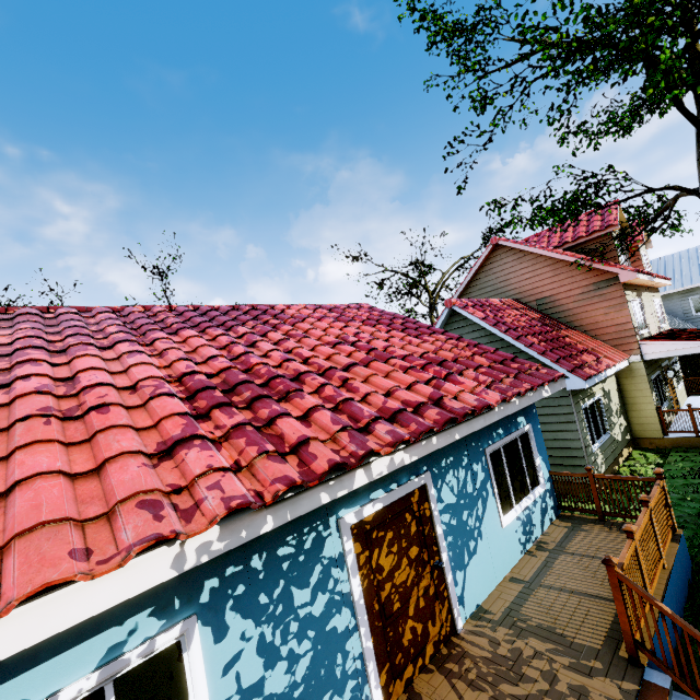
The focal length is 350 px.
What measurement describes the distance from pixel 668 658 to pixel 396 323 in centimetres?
768

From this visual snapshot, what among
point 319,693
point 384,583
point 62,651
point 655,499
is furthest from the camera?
point 655,499

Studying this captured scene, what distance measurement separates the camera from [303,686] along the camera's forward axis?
136 inches

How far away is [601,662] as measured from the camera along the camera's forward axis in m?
4.08

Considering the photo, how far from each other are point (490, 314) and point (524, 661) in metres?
9.63

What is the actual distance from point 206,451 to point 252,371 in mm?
2134

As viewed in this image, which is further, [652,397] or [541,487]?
[652,397]

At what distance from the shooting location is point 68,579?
203cm

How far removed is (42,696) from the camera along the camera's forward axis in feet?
7.70

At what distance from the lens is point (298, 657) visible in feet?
11.4

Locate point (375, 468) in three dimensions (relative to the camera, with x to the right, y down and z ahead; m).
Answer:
(0.28, 1.28, 3.77)

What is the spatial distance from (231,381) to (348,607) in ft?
10.0

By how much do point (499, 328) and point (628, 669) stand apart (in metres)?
8.55

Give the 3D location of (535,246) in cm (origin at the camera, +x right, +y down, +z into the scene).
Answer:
(780, -435, 1473)

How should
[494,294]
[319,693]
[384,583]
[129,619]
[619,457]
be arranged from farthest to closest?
[494,294]
[619,457]
[384,583]
[319,693]
[129,619]

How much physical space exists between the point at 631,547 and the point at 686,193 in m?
10.1

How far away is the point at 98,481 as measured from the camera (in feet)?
9.29

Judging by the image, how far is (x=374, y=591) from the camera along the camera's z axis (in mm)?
4223

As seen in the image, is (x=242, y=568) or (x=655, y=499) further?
(x=655, y=499)

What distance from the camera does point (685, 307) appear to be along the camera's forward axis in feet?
85.8

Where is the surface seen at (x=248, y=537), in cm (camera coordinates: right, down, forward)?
(-81, 150, 279)

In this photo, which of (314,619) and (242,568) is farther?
(314,619)

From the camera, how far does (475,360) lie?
25.0ft
